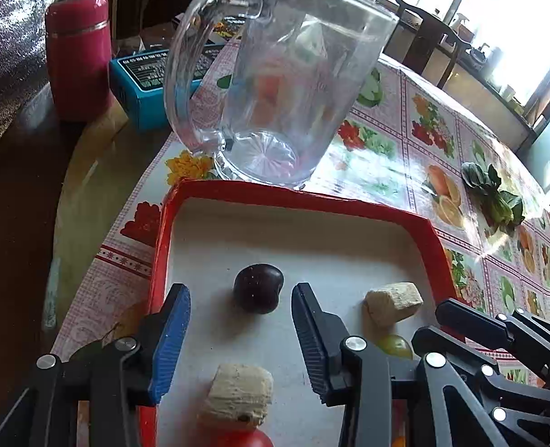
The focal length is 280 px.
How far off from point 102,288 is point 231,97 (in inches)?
5.40

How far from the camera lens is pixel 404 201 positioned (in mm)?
264

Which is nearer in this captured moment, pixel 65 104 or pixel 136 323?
pixel 136 323

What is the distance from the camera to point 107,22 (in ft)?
0.571

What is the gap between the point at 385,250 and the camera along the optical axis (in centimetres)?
21.0

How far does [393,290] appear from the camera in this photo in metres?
0.164

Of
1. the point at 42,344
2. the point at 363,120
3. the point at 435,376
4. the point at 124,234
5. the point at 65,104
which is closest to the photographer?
the point at 435,376

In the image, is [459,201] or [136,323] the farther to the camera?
[459,201]

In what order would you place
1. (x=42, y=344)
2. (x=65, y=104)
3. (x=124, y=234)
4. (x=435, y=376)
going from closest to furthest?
1. (x=435, y=376)
2. (x=42, y=344)
3. (x=124, y=234)
4. (x=65, y=104)

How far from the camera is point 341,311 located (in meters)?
0.172

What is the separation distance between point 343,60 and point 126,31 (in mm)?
1714

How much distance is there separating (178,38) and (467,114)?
1.695ft

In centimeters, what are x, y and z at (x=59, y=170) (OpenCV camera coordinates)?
(-19.1, -4.8, 19.2)

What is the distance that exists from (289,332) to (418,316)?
0.367ft

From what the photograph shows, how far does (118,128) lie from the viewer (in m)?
0.234

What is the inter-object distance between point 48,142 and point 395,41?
1.501 metres

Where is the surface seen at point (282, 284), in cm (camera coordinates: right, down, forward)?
(0.4, 3.3, 15.0)

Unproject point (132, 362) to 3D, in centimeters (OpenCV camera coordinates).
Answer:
(-4.1, 4.2, 6.7)

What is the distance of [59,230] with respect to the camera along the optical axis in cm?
16.5

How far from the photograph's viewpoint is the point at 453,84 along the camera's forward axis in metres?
1.192

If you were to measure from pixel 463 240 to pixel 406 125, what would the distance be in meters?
0.161

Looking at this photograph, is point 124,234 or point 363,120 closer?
point 124,234

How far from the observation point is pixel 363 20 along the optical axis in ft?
0.356
